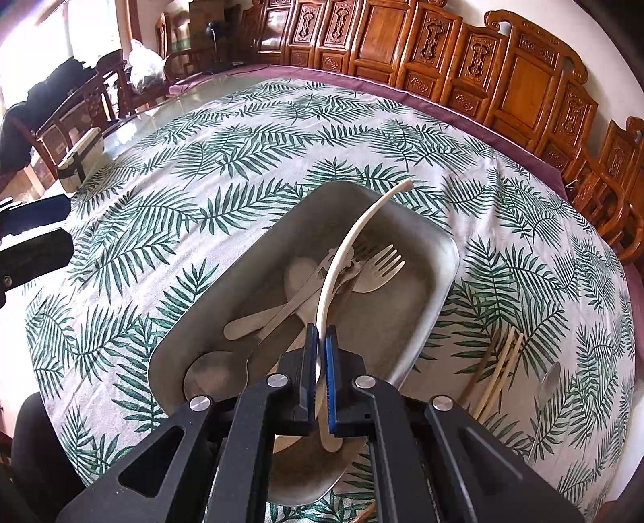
> Which one is deeper in the image, the spot at [345, 132] or the fork at [382, 262]?
Options: the fork at [382, 262] | the spot at [345, 132]
the spot at [345, 132]
> which of the spot at [519, 294] and the spot at [304, 466] does the camera see from farther away
Options: the spot at [519, 294] | the spot at [304, 466]
the spot at [519, 294]
> How far is the spot at [200, 168] from where the picture was taken?
Options: 80.2 cm | 17.8 cm | 29.4 cm | 48.5 cm
29.4 cm
> Is the spot at [194, 355] or the spot at [333, 302] the nearer one?
Options: the spot at [333, 302] | the spot at [194, 355]
the spot at [194, 355]
> distance camera the spot at [527, 238]
Options: 25.2 cm | 52.0 cm
25.2 cm
> So how far is the spot at [527, 238] from the fork at [382, 262]?
Options: 12.9 cm | 6.8 cm | 24.5 cm | 46.4 cm
24.5 cm
> Give the 3D distance separating the spot at [345, 132] and the spot at [304, 466].
Options: 41.9 cm | 27.3 cm | 17.8 cm | 64.4 cm
41.9 cm
